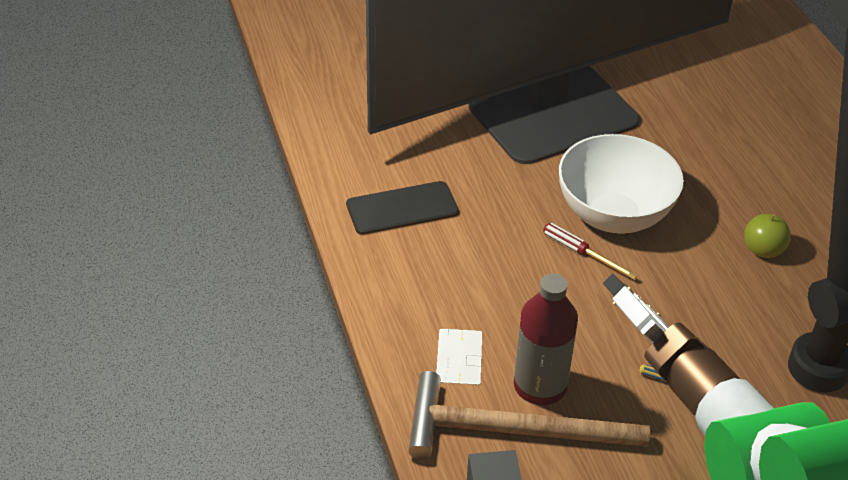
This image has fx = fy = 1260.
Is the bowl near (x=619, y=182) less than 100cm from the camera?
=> Nope
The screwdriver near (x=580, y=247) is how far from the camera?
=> 168cm
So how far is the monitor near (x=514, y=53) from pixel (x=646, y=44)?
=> 24cm
